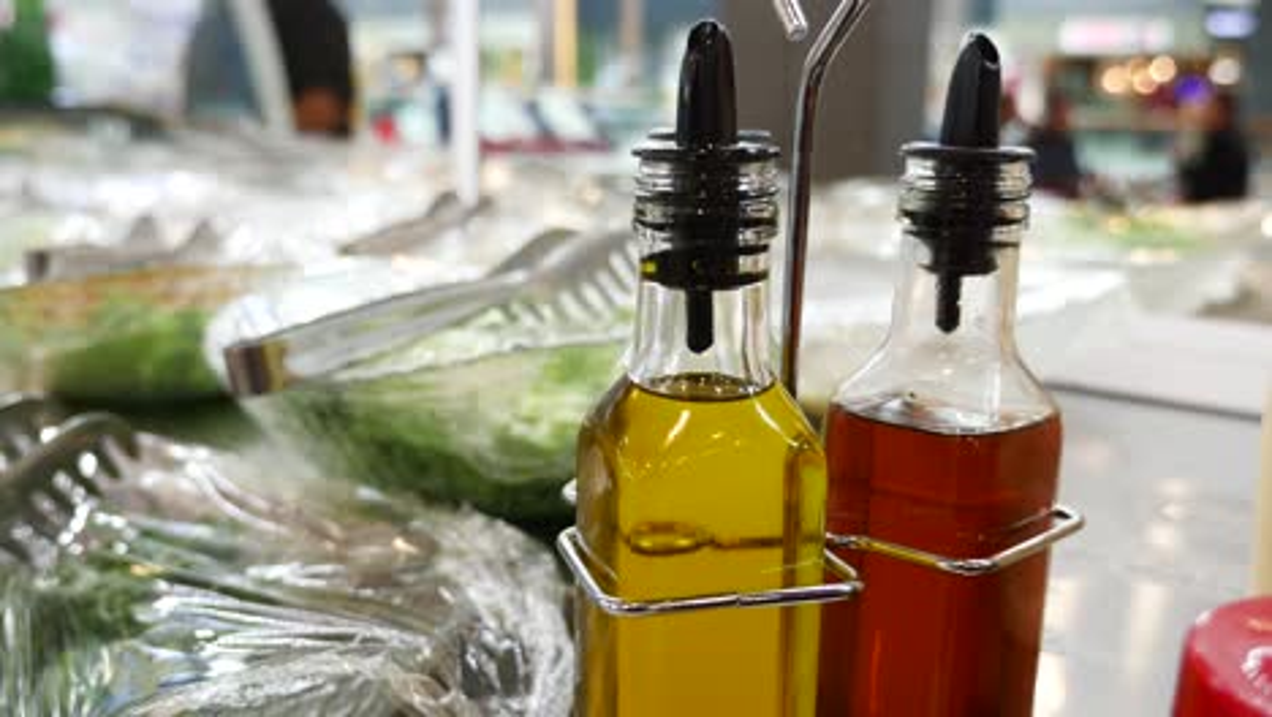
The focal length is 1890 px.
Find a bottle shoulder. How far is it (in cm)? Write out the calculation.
Pixel: (702, 416)
Edge pixels: (591, 411), (811, 425)
Apparent size = sqrt((811 - 591)^2 + (425 - 411)^2) = 220 px
Actual size: about 4.9 cm
Depth = focal length * actual size / apparent size = 1890 * 4.9 / 220 = 42.1 cm
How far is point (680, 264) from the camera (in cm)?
40.8
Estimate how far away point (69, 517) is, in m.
0.592
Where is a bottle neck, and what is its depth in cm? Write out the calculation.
Pixel: (708, 365)
Edge pixels: (631, 346), (767, 343)
Apparent size = sqrt((767 - 631)^2 + (346 - 343)^2) = 136 px
Actual size: about 3.1 cm
Depth = focal length * actual size / apparent size = 1890 * 3.1 / 136 = 43.1 cm
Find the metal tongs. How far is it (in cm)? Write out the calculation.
Pixel: (441, 305)
Edge pixels: (229, 370), (631, 256)
Apparent size = sqrt((631 - 229)^2 + (370 - 256)^2) = 418 px
Actual size: about 14.2 cm
Depth = focal length * actual size / apparent size = 1890 * 14.2 / 418 = 64.2 cm
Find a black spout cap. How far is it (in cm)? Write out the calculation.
Pixel: (708, 88)
Edge pixels: (705, 148), (710, 20)
Apparent size = sqrt((710 - 705)^2 + (148 - 20)^2) = 128 px
Actual size: about 2.8 cm
Depth = focal length * actual size / apparent size = 1890 * 2.8 / 128 = 41.3 cm
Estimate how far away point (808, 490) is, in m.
0.418
